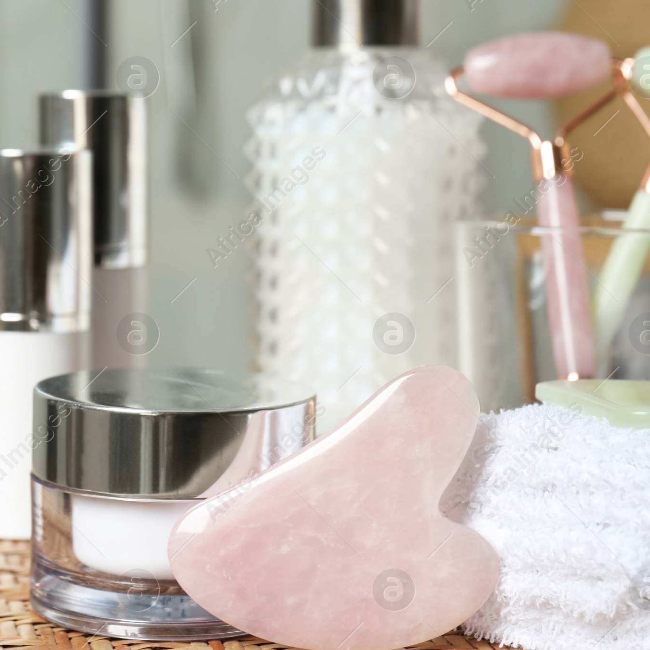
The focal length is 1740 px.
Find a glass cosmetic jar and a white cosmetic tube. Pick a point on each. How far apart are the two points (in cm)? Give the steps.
Glass cosmetic jar: at (144, 486), depth ~ 38.1 cm
White cosmetic tube: at (22, 319), depth ~ 45.0 cm
Gap in the image plane ~ 4.8 cm
Depth gap = 45.0 - 38.1 = 6.9 cm
Straight-line distance = sqrt(gap in the image plane**2 + depth gap**2) = sqrt(4.8**2 + 6.9**2) = 8.4 cm
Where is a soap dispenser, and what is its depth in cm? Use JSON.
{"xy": [357, 172], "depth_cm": 49.6}
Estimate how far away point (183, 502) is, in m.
0.382
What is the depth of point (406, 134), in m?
0.495
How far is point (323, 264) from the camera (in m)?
0.501
